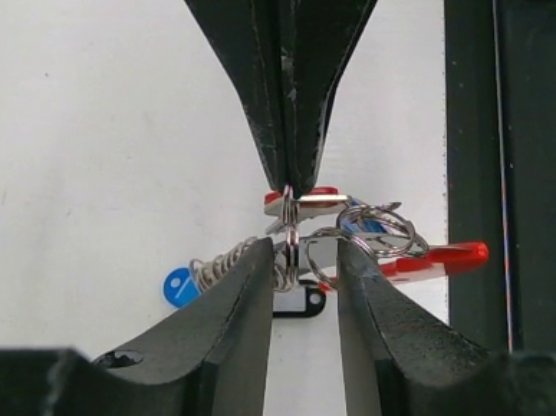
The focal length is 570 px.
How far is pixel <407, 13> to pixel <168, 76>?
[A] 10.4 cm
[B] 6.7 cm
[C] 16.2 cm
C
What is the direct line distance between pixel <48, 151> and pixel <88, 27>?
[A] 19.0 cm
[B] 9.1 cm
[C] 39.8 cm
B
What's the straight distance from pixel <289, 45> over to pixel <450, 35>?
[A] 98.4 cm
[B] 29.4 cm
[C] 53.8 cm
B
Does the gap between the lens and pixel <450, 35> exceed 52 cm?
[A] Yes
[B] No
B
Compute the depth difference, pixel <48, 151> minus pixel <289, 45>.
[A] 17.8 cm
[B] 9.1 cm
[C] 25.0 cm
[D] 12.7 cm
C
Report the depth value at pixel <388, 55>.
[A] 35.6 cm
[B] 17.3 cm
A
